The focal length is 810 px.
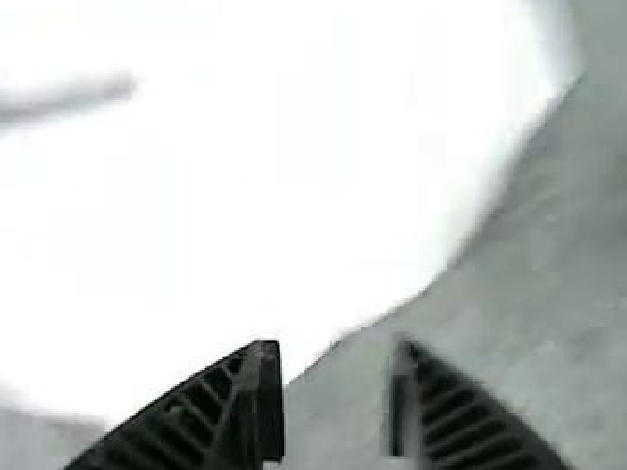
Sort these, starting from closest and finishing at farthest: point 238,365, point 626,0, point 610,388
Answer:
point 238,365 < point 626,0 < point 610,388

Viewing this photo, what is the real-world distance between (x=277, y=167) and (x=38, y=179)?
6.5 centimetres

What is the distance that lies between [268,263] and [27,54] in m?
0.083

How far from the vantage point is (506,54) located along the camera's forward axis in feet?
0.672

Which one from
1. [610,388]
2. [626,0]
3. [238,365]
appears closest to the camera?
[238,365]

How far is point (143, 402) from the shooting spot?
24.2 cm

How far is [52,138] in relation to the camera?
0.216m

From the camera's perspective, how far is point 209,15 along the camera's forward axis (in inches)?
8.03

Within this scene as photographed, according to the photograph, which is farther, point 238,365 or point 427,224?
point 427,224

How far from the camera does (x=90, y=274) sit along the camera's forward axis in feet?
0.749

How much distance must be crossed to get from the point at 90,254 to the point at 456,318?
0.105m

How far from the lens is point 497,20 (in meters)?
0.202

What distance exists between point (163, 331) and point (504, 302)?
0.097 meters

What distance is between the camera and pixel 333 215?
0.220 m

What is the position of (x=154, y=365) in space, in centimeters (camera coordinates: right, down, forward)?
(-4.6, 3.8, 23.7)

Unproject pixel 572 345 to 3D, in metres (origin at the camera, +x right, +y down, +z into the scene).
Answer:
(0.074, 0.032, 0.233)

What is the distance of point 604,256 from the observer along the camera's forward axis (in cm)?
22.4

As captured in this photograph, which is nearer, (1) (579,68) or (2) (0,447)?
(1) (579,68)

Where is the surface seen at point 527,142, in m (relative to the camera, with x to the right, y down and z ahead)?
(0.056, -0.024, 0.213)

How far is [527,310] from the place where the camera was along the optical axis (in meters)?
0.229

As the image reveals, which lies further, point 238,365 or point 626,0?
point 626,0

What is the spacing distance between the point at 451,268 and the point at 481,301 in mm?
13
